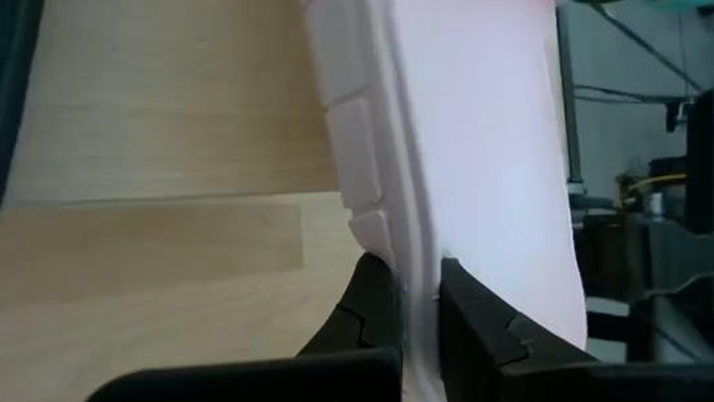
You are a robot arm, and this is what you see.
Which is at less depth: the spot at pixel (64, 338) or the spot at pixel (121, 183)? spot at pixel (121, 183)
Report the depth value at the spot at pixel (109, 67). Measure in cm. 11.0
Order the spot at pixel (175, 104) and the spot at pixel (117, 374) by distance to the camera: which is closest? spot at pixel (175, 104)
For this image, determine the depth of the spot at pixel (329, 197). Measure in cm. 34.4
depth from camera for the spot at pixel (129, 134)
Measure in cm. 11.2
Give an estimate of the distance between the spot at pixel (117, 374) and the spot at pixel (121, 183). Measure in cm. 17.8
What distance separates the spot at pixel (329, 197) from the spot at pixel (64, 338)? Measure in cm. 18.9
